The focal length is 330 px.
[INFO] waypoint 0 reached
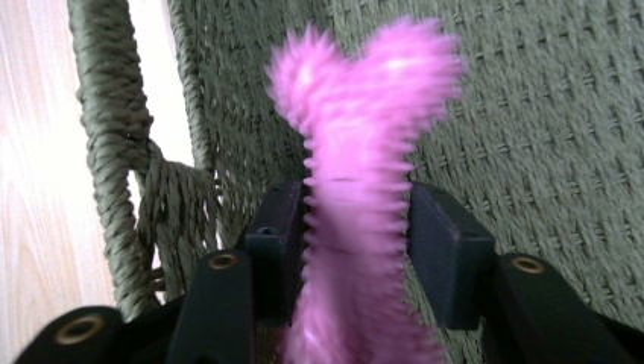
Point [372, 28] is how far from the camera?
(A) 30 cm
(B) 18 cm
B
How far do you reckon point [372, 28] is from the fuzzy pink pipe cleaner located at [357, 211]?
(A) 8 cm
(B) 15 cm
B
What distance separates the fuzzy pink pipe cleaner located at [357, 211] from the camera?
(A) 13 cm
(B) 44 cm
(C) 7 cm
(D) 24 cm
C
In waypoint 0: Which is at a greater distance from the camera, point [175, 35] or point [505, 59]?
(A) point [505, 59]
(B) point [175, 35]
A
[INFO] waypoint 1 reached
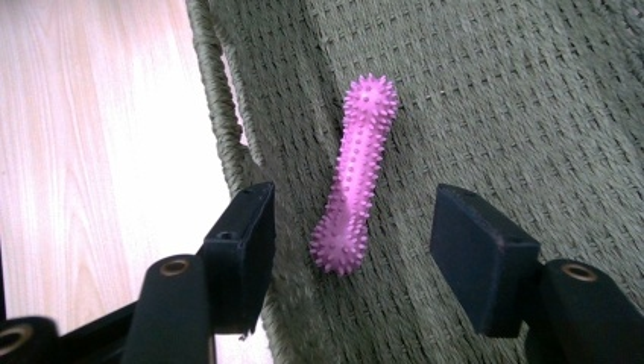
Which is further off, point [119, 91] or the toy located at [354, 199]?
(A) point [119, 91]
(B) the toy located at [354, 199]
A
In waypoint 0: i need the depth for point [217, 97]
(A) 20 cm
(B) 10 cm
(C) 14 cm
C
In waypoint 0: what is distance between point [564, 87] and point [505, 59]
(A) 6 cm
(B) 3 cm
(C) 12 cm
B
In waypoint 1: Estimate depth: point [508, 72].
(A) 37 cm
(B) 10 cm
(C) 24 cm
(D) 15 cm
C
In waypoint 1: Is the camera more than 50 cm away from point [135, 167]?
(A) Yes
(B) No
B
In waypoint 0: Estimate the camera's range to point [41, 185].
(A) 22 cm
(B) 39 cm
A
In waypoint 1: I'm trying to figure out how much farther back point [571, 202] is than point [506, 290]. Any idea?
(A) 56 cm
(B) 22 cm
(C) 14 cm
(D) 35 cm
C
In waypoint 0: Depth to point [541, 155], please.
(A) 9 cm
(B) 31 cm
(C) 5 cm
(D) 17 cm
D
